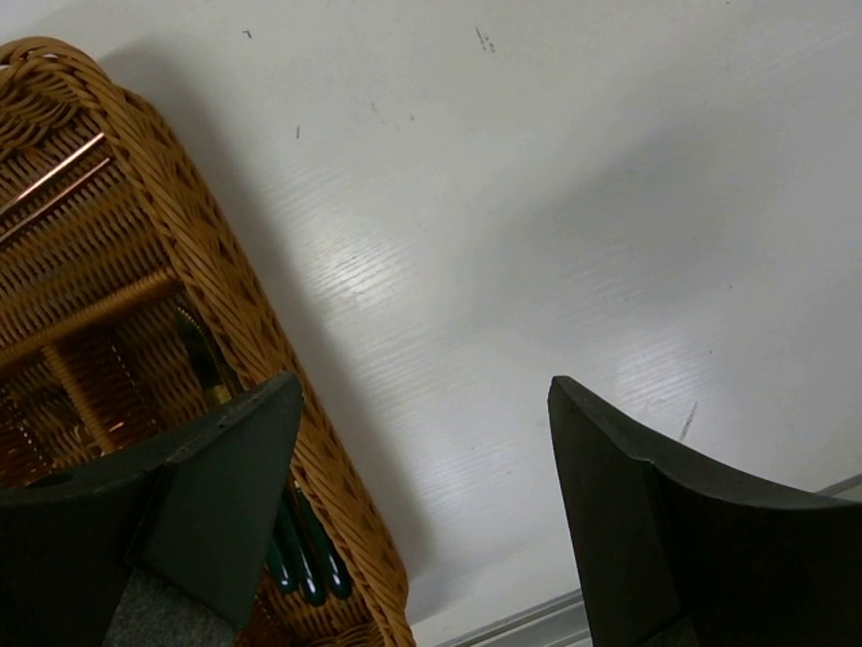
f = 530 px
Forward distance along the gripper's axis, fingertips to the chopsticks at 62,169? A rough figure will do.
18 cm.
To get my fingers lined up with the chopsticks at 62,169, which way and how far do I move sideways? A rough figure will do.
Left 22 cm.
